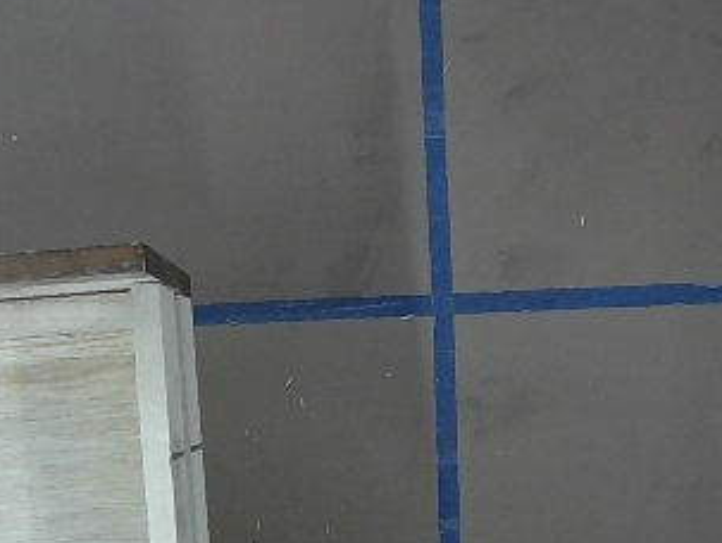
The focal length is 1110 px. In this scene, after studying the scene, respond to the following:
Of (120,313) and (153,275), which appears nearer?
(153,275)

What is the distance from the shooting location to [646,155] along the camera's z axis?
0.52 meters

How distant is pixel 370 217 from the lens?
51.6 centimetres

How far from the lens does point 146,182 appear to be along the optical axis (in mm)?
517

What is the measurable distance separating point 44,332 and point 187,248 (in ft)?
0.47

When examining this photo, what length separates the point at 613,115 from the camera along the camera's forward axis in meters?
0.52

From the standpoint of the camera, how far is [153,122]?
51.8cm

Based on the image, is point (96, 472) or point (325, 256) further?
point (325, 256)

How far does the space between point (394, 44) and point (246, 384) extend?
170 millimetres

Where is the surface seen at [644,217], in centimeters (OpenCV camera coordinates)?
(13.1, -2.5, 51.5)

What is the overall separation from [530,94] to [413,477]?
18.5 centimetres

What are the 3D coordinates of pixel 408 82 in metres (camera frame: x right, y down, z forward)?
(0.022, -0.086, 0.517)

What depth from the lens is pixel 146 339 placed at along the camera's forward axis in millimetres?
355

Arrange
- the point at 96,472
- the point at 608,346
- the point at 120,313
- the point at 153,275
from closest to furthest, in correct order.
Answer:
the point at 153,275, the point at 120,313, the point at 96,472, the point at 608,346

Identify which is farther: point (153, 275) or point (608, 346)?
point (608, 346)

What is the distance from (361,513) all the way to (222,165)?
0.17 meters

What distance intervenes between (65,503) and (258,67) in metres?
0.22

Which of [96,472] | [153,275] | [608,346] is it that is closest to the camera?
[153,275]

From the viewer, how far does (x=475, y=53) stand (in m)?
0.52

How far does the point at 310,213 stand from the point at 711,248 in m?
0.19

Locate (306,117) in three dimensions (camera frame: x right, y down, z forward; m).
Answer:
(-0.025, -0.070, 0.517)

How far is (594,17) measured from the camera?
516 mm

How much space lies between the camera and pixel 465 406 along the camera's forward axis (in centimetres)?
51.4
